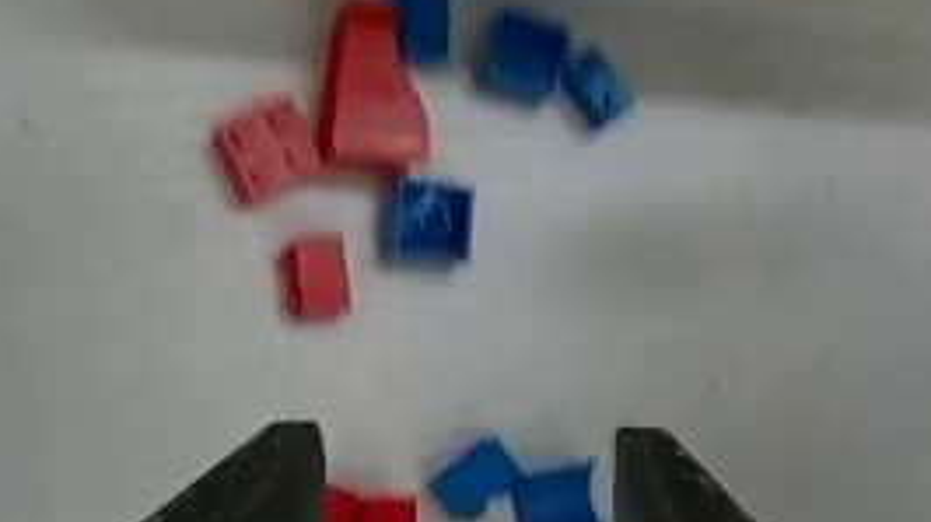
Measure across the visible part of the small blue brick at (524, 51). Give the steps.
True span ~ 1.8 cm
Endpoints: (509, 99), (536, 16)
Span in pixels = sqrt((536 - 509)**2 + (99 - 16)**2) = 87 px
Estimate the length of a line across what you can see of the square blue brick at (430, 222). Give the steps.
True span ~ 1.8 cm
Endpoints: (385, 217), (472, 227)
Span in pixels = sqrt((472 - 385)**2 + (227 - 217)**2) = 88 px
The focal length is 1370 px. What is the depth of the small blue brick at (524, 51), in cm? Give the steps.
Distance from the camera = focal length * true span / span in pixels = 1370 * 1.8 / 87 = 28.3 cm
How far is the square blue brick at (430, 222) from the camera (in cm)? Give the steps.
Distance from the camera = focal length * true span / span in pixels = 1370 * 1.8 / 88 = 28.0 cm
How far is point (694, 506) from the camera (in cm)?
11.5
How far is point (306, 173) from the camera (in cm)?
26.2
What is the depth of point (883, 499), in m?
0.30
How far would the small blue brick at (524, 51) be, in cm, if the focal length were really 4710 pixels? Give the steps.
Distance from the camera = focal length * true span / span in pixels = 4710 * 1.8 / 87 = 97.4 cm
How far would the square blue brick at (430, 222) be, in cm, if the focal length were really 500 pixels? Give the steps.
Distance from the camera = focal length * true span / span in pixels = 500 * 1.8 / 88 = 10.2 cm
